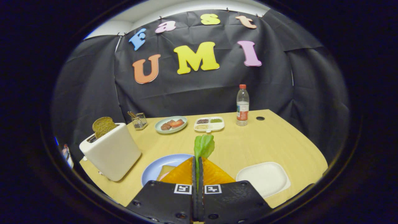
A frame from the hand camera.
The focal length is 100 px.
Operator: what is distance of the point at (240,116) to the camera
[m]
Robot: About 0.489 m.
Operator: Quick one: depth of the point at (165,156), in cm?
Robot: About 29.0 cm.
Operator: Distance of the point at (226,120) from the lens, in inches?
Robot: About 23.7 in.
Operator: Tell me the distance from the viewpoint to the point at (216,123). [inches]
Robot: About 21.6 in.
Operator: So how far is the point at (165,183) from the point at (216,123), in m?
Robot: About 0.501 m.
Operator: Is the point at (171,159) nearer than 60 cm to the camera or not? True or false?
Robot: True.
